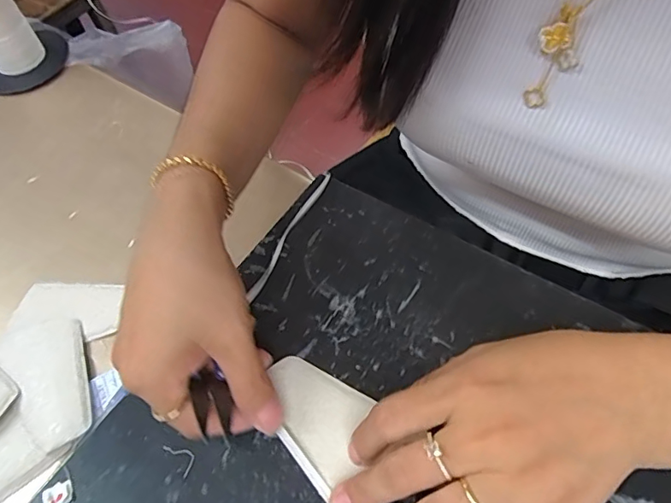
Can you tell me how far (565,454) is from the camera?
0.214 meters

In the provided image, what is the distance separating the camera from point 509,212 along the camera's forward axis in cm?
32.6

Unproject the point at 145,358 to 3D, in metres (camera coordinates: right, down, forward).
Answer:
(-0.087, 0.048, 0.228)

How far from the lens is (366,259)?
33.7 centimetres

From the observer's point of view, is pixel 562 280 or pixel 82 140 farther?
pixel 82 140

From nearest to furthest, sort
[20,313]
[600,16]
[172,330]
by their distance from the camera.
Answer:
[600,16] < [172,330] < [20,313]

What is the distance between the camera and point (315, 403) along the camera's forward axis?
28.3 cm

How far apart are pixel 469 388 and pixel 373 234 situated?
14.2 cm

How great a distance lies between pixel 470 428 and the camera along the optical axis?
0.728 feet

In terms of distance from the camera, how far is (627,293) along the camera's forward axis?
34.3 cm

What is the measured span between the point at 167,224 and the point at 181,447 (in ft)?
0.401

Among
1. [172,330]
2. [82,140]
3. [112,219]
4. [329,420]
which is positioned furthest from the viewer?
[82,140]

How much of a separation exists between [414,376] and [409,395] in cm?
5.9

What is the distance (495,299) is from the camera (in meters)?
0.318

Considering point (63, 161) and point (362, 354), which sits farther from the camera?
point (63, 161)

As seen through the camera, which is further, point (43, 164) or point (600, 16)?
point (43, 164)

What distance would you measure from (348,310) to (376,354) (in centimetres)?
3.3

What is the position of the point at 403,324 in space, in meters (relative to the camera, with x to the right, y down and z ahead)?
(0.041, 0.043, 0.311)

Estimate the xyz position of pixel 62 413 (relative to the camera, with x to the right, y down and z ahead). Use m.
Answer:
(-0.162, 0.095, 0.297)

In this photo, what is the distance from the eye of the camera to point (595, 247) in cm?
31.1

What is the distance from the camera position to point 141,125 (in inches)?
17.32

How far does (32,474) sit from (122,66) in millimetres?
446

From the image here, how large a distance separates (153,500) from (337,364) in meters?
0.118
